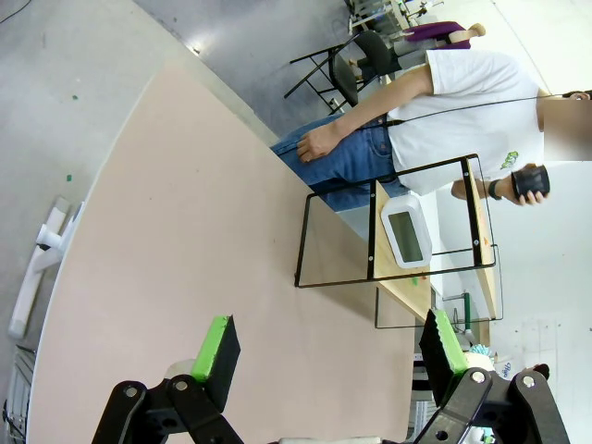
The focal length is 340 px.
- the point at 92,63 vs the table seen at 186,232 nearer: table seen at 186,232
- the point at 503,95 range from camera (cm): 69.3
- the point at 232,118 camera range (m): 0.566
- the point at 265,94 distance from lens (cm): 226.6
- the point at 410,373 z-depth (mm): 1119
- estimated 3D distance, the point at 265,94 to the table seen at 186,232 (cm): 205.6
